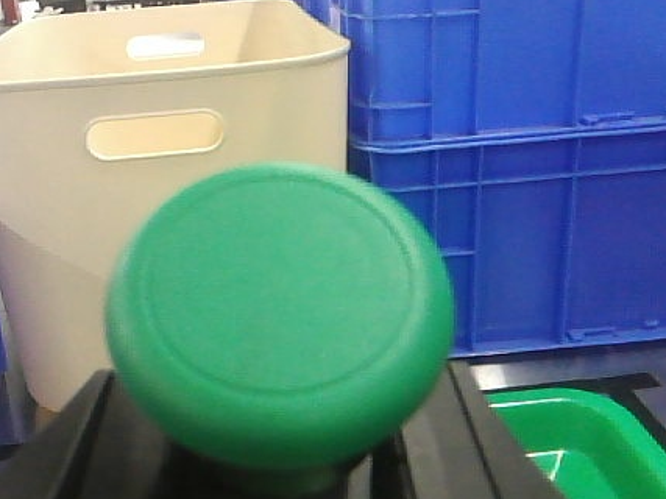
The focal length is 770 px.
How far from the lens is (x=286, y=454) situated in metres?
0.075

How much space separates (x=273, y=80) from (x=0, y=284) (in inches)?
8.55

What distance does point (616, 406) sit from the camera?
1.514ft

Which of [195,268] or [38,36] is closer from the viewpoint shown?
[195,268]

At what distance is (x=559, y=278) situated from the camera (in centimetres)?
55.2

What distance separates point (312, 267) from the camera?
0.085 m

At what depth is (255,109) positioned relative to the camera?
0.434 meters

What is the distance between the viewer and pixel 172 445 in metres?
0.092

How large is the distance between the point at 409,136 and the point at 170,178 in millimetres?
157

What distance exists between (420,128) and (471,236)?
8.4 centimetres

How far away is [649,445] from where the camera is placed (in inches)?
16.87

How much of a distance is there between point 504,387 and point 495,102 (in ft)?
0.626

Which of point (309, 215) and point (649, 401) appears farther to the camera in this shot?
point (649, 401)

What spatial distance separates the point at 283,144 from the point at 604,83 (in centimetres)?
21.3

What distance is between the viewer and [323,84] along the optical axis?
17.69 inches

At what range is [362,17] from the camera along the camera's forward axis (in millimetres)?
473

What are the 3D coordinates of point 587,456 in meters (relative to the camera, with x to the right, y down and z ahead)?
(0.145, 0.118, 0.460)

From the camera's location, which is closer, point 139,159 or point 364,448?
point 364,448

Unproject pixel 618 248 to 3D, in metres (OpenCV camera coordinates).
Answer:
(0.196, -0.001, 0.550)

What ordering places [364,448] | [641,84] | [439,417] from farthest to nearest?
[641,84]
[439,417]
[364,448]

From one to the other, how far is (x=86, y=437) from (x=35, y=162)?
0.368 metres

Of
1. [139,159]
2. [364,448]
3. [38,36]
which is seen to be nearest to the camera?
[364,448]

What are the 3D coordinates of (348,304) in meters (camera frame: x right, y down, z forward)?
(0.002, 0.006, 0.083)
